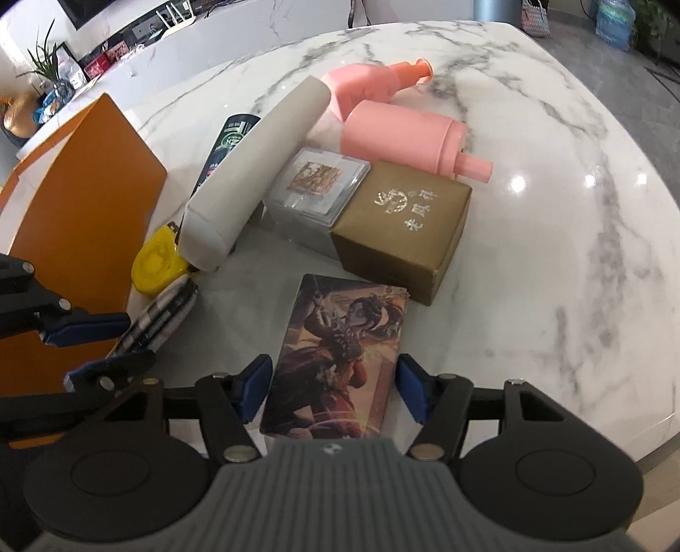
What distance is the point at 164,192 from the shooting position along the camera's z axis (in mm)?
266

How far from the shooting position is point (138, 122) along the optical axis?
1.211ft

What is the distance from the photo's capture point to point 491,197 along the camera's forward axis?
0.636 ft

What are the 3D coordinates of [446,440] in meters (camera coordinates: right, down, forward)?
(0.024, 0.034, 0.060)

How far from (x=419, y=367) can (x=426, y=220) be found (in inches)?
2.80

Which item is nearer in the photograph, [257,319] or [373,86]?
[257,319]

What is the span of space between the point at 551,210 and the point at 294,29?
1572 millimetres

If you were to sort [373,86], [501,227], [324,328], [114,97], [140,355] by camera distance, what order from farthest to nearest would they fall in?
[114,97]
[373,86]
[501,227]
[140,355]
[324,328]

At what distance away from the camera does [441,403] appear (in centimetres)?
7.7

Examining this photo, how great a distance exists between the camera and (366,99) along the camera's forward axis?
228 millimetres

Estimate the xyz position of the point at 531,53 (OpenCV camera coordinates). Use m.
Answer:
(0.259, -0.308, 0.274)

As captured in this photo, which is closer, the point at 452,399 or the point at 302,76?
the point at 452,399

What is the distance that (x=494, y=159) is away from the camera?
0.207m

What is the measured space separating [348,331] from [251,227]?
12.9 cm

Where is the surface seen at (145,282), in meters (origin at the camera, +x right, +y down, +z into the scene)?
(-0.126, -0.002, 0.185)

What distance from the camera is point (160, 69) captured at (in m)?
1.193

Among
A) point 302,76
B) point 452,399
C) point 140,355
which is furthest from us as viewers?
point 302,76

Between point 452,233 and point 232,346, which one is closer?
point 452,233

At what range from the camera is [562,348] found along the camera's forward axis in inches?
5.69

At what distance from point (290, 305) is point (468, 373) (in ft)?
0.357

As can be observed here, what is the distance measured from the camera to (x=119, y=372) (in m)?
0.135

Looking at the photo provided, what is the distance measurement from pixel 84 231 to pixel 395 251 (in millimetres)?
203

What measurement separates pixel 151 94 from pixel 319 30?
971mm
